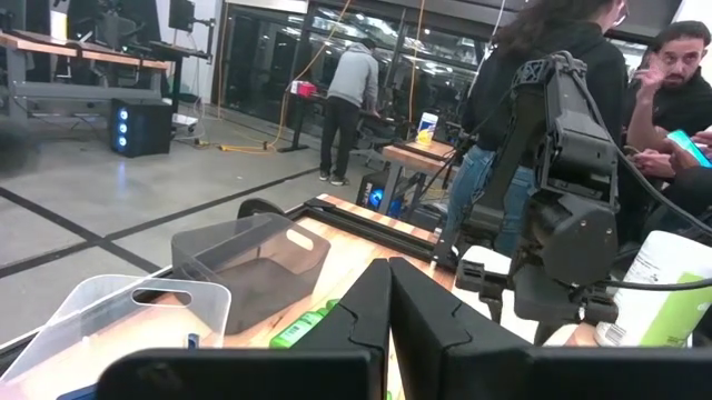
Question: what depth is the spot at <317, 73> at
[a] 7.1 ft
[b] 31.2 ft
[c] 14.8 ft
Answer: [c]

Question: Please report the distance between the lens and the spot at <49, 161>.
[a] 8.6 ft
[b] 2.0 ft
[c] 4.2 ft
[d] 1.0 ft
Answer: [a]

Question: Please tell me the depth of the spot at <250, 47> as seen from the camera.
[a] 2.9 ft
[b] 8.8 ft
[c] 5.0 ft
[d] 15.4 ft
Answer: [d]

Question: How far is the spot at <592, 147> from where the picture was taken?
[a] 2.8 ft
[b] 1.3 ft
[c] 5.9 ft
[d] 12.8 ft
Answer: [b]

Question: the depth at the spot at <132, 141>?
[a] 6.7 ft
[b] 9.9 ft
Answer: [b]

